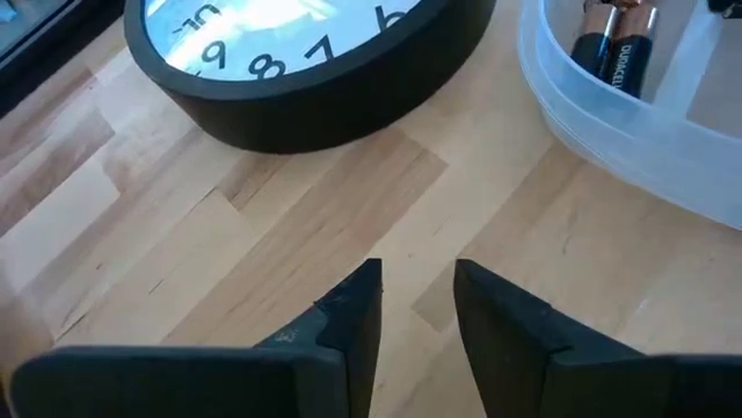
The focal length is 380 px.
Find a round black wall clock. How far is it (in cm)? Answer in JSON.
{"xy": [292, 74], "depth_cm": 15.0}
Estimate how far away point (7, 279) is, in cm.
19.8
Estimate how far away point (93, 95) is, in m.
0.242
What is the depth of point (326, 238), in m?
0.163
